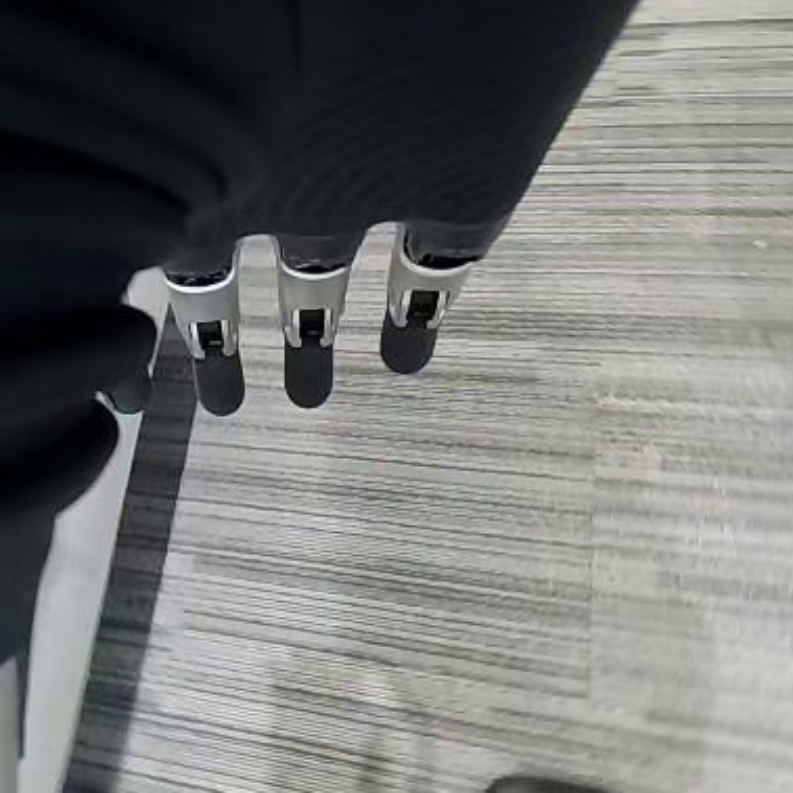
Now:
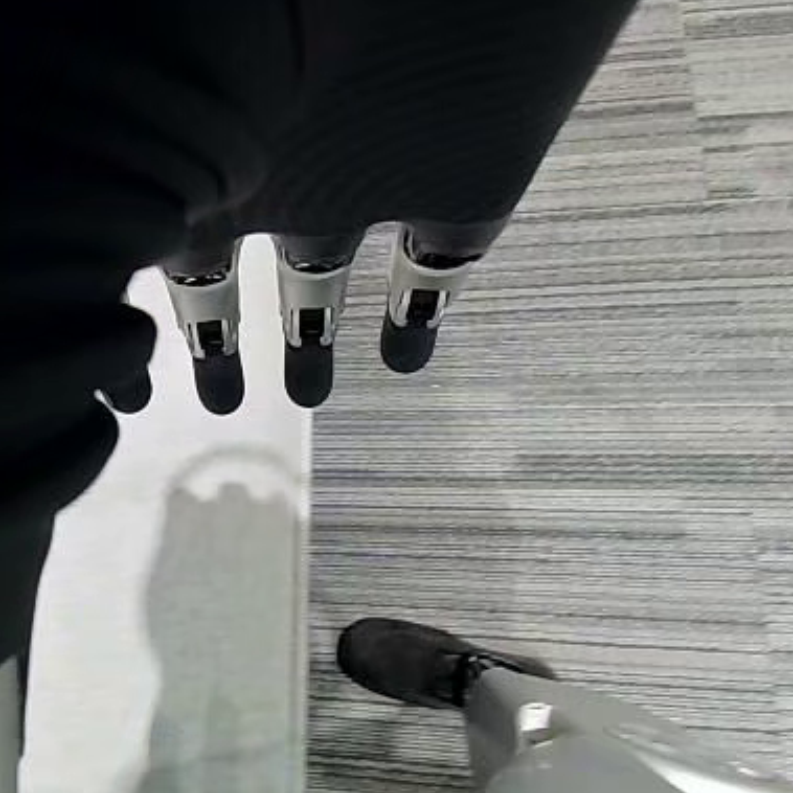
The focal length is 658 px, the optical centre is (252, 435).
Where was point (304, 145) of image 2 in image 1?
on the gripper
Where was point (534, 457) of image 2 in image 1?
hidden
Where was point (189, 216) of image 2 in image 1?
on the gripper
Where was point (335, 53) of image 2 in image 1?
on the gripper
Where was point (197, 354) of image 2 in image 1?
on the gripper
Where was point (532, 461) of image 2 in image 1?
hidden
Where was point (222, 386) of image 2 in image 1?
on the gripper
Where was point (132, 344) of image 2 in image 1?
on the gripper
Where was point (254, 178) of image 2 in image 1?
on the gripper
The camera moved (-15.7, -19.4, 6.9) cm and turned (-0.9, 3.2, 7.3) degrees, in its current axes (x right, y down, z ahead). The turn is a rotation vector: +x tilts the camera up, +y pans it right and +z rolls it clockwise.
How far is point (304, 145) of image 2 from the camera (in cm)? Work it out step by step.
Same point in image 1: it moves with the camera, so can't triangulate
Depth by eye: about 7.3 cm
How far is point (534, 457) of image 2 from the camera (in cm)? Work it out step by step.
Same point in image 1: hidden, so can't triangulate
Depth by eye: about 63.2 cm
